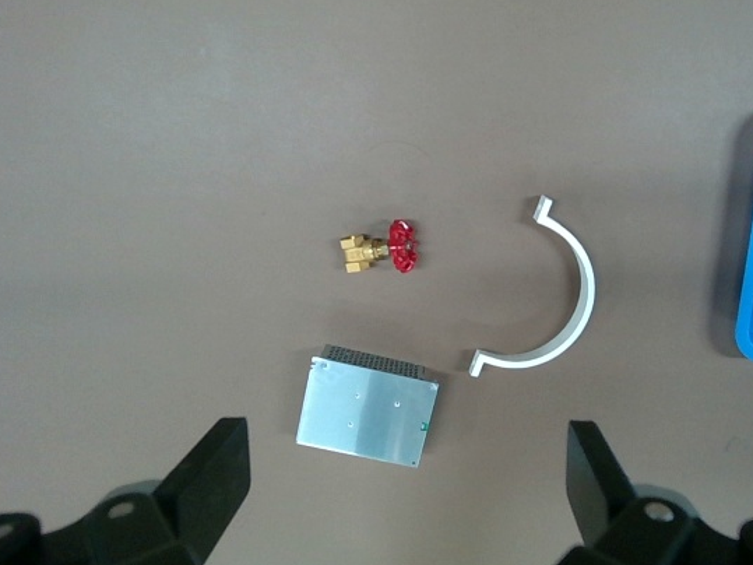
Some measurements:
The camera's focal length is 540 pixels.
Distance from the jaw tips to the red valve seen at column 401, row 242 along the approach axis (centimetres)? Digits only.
35.7
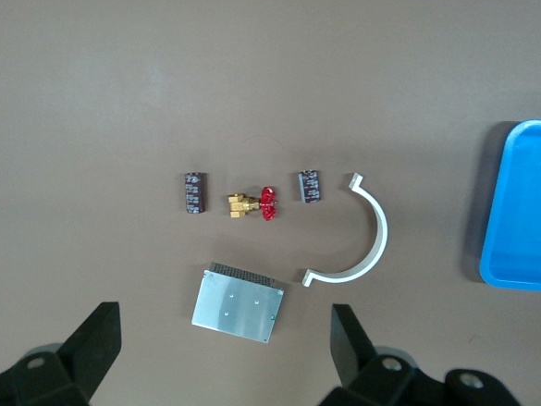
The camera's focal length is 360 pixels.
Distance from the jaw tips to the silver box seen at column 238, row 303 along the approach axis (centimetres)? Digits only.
39.9
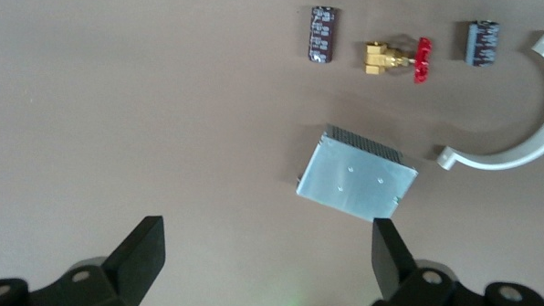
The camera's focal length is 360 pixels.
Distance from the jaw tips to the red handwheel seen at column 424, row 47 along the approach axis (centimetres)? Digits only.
22.8
